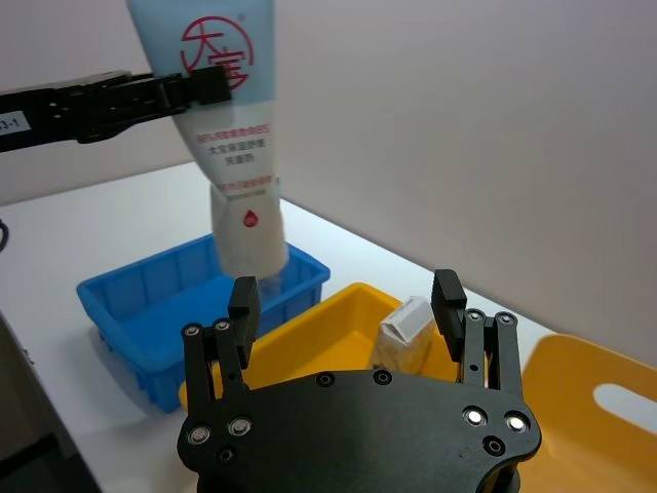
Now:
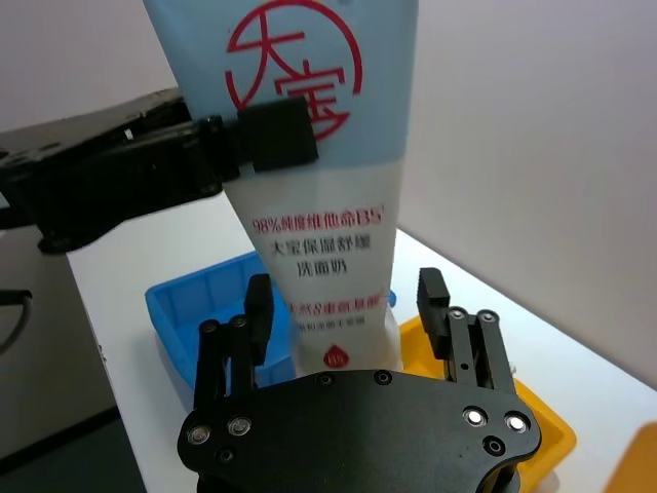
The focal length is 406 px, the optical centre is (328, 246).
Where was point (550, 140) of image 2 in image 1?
[451, 123]
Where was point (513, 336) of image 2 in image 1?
hidden
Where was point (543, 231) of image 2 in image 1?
[453, 204]
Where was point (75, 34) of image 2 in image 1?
out of view
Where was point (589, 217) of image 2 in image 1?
[488, 187]
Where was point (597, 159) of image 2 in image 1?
[489, 136]
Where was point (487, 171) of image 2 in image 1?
[401, 155]
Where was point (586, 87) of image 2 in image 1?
[474, 76]
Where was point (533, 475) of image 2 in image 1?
hidden
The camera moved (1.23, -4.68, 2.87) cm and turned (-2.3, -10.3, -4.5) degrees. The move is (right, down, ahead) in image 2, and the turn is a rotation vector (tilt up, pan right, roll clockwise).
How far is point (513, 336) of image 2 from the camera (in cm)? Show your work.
Same point in image 1: hidden, so can't triangulate
Estimated depth ≈ 52.5 cm
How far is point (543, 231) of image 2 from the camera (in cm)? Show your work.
Same point in image 1: (453, 204)
Lens distortion: small
Corrected for the turn = (453, 204) rotated by (2.3, 10.3, 4.5) degrees = (543, 197)
Parallax in y = 197 − 231 = -34 px
Pixels from centre = 197 − 246 = -49 px
Depth = (focal length × move down − pixels from centre × move ahead) / parallax = (406 × (-4.68) − (-49) × 2.87) / (-34) = (-1900.08 − (-140.63)) / (-34) = -1759.45 / (-34) = 51.7 cm
